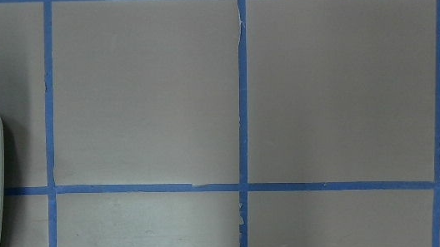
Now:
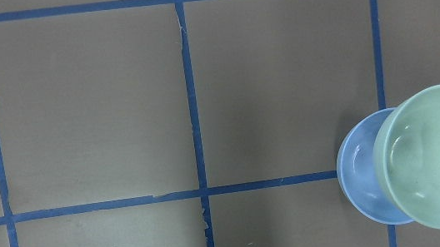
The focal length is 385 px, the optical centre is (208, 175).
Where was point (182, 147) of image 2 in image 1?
[227, 139]
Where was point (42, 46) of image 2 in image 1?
[105, 27]
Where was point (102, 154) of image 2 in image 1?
[148, 137]
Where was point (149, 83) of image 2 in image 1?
[202, 73]
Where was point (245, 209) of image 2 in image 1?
[283, 210]
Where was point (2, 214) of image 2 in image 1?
[45, 184]
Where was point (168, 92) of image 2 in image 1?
[220, 84]
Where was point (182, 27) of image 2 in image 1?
[241, 22]
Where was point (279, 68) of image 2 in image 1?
[334, 71]
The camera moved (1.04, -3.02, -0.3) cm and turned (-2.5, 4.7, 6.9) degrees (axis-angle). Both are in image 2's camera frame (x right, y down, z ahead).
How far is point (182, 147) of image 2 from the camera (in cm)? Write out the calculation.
Match in image 1: (227, 139)
Lens distortion: small
With the camera's turn undone = (227, 139) rotated by (2.5, -4.7, -6.9) degrees = (190, 122)
Parallax in y = 122 - 147 = -25 px
Pixels from centre = 122 - 175 = -53 px
Depth = (focal length * move down - pixels from centre * move ahead) / parallax = (385 * (-3.02) - (-53) * (-0.3)) / (-25) = (-1162.7 - 15.9) / (-25) = -1178.6 / (-25) = 47.1 cm
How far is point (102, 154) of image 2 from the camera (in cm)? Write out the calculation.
Match in image 1: (148, 137)
Lens distortion: small
With the camera's turn undone = (148, 137) rotated by (2.5, -4.7, -6.9) degrees = (110, 129)
Parallax in y = 129 - 154 = -25 px
Pixels from centre = 129 - 175 = -46 px
Depth = (focal length * move down - pixels from centre * move ahead) / parallax = (385 * (-3.02) - (-46) * (-0.3)) / (-25) = (-1162.7 - 13.8) / (-25) = -1176.5 / (-25) = 47.1 cm
